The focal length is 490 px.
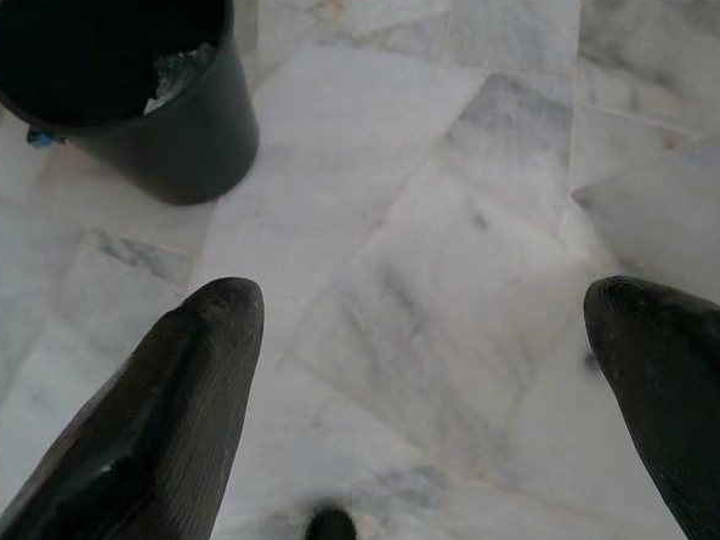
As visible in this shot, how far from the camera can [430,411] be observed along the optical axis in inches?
26.87

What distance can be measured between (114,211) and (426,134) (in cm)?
50.8

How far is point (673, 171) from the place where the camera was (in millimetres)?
785

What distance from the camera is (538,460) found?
66.8 cm

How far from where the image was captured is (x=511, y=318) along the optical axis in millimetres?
718

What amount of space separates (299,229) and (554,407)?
0.44m

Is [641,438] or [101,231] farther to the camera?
[101,231]

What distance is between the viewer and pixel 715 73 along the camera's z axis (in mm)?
825

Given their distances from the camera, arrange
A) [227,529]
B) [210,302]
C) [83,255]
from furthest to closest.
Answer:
[83,255] → [227,529] → [210,302]

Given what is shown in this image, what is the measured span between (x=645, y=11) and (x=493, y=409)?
0.72 m

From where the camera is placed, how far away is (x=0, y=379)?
70.8cm

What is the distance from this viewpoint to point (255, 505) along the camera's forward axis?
649 mm

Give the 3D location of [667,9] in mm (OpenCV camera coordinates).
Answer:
(529, -450, 846)

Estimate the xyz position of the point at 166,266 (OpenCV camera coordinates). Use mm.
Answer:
(-291, -6, 735)

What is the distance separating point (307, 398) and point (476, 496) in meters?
0.26

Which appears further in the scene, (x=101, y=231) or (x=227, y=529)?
(x=101, y=231)

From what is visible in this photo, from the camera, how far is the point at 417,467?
26.17 inches
